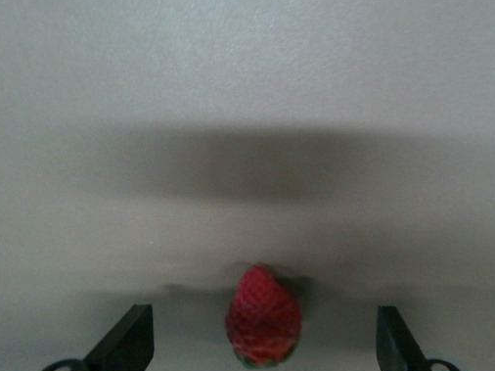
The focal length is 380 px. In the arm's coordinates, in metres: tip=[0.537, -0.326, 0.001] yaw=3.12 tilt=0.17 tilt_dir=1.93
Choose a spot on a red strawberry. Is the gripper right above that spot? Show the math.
Red strawberry: pixel (263, 320)
Spot straight below the gripper: (265, 314)
Offset right in the picture ≈ 0.000 m
Offset up in the picture ≈ 0.009 m
Picture right, in the arm's axes = (cos(yaw), sin(yaw)) = (cos(3.12), sin(3.12)) = (-1.000, 0.022)
Picture up, in the arm's axes = (-sin(yaw), cos(yaw)) = (-0.022, -1.000)
Move = offset right × picture right + offset up × picture up = 0.000 × (-1.000, 0.022) + 0.009 × (-0.022, -1.000) = (0.000, -0.009) m
Target = tip + move = (0.537, -0.326) + (0.000, -0.009) = (0.537, -0.335) m
Length of the move = √(0.000² + (-0.009)²) = 0.009 m
Lined up (within 0.02 m)? 0.009 < 0.02, so yes
